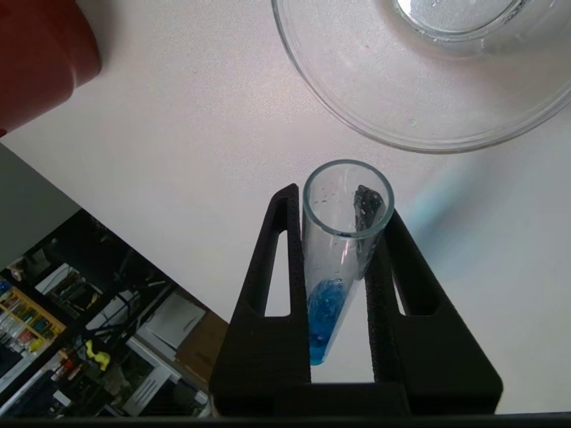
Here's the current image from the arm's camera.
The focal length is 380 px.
**Give an estimate of the distance between the spot at [329, 377] and the spot at [420, 42]. Measure in cm. Use a full sentence.**
A string stretched from the spot at [329, 377] to the spot at [420, 42] would measure 33.3 cm.

**what is the distance from camera to the spot at [106, 337] minus the distance to the spot at [106, 204]
Measure in cm. Use a full sentence.**
Compared with the spot at [106, 204], the spot at [106, 337] is farther from the lens by 144.8 cm.

**What depth would a depth sensor at the camera report for the spot at [329, 377]? Measure in cm. Tell me briefly.**
The spot at [329, 377] sits 38.3 cm from the camera.

**What depth does the camera see the spot at [420, 42] at? Measure in cm. Use a full sentence.**
Seen from the camera, the spot at [420, 42] lies at a depth of 14.0 cm.

**depth check: the spot at [267, 31] beyond the spot at [99, 74]? (yes/no)**
No

**From this vantage point, how far off is the spot at [496, 158]? Measure in cm. Use a full sentence.**
Looking through the camera, the spot at [496, 158] is about 15.1 cm away.

